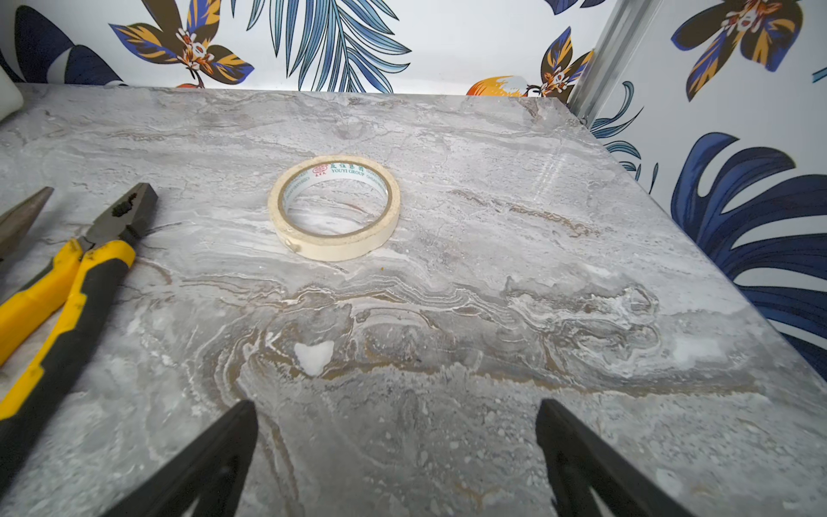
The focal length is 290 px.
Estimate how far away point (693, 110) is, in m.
0.281
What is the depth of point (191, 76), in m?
0.365
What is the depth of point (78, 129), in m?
0.272
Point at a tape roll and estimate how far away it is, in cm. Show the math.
Location: (328, 248)
Edge pixels: (270, 212), (400, 203)
Size in the image = sqrt((400 - 270)^2 + (212 - 203)^2) = 130 px
Actual size: about 9.2 cm
Depth = focal length * actual size / size in the image = 290 * 9.2 / 130 = 20.5 cm
